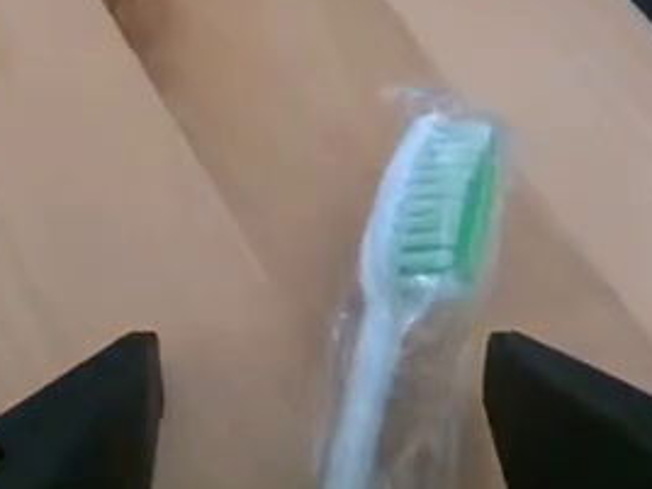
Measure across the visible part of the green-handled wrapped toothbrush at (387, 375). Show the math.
Actual size ≈ 1.7 cm
Edges: (342, 367), (461, 389)
Apparent size = √((461 - 342)² + (389 - 367)²) = 121 px
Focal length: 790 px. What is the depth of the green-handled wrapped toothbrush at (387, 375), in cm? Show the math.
Depth = focal length × actual size / apparent size = 790 × 1.7 / 121 = 11.1 cm
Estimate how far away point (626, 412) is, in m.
0.08
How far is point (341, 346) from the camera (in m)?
0.11
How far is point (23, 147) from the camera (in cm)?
11.7
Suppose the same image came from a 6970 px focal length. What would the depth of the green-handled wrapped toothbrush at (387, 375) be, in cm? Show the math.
Depth = focal length × actual size / apparent size = 6970 × 1.7 / 121 = 97.9 cm
